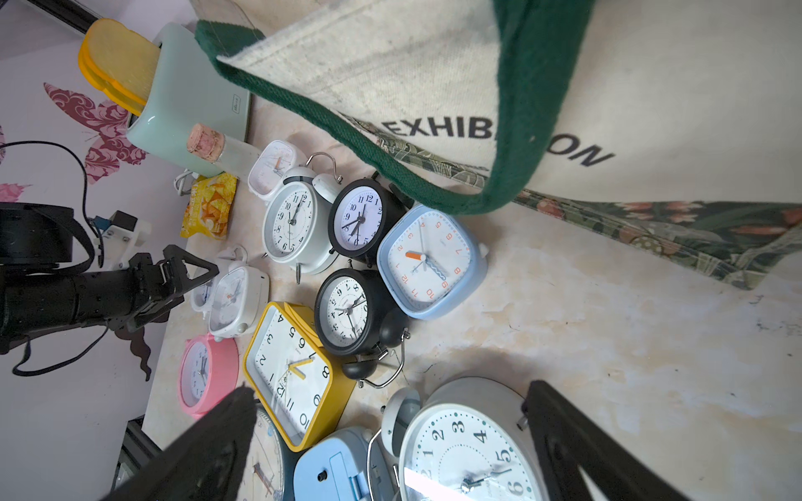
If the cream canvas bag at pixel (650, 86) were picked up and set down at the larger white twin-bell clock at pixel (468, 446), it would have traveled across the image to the left.
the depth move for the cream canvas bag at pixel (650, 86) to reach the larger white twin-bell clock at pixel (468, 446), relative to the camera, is farther
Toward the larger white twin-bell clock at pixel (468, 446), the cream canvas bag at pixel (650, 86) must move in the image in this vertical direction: down.
